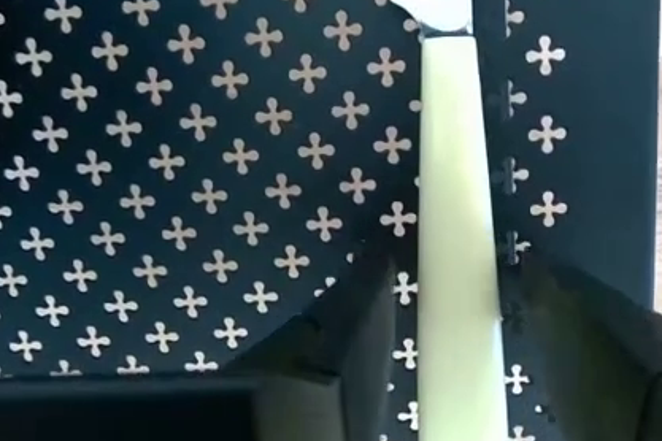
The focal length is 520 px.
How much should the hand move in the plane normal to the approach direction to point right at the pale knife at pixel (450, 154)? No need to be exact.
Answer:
0 in left and 1 in up.
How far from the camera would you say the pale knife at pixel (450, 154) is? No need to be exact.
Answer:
4 in.
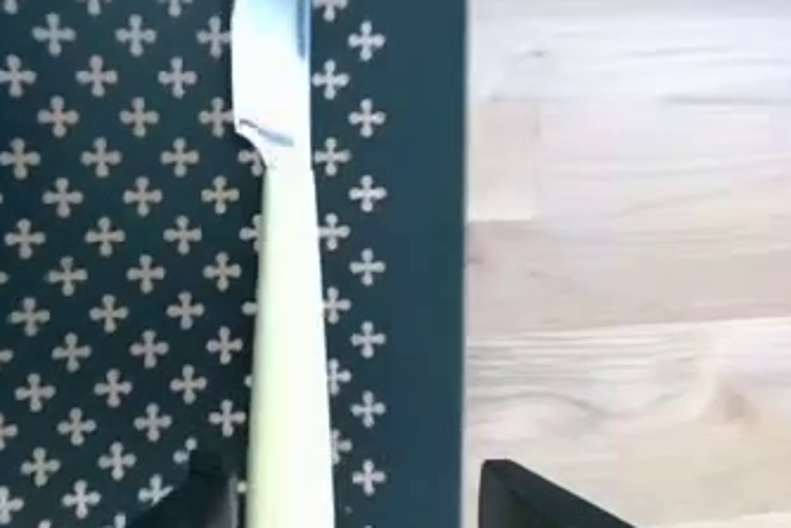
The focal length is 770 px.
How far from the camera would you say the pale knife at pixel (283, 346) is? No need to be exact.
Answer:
6 in.
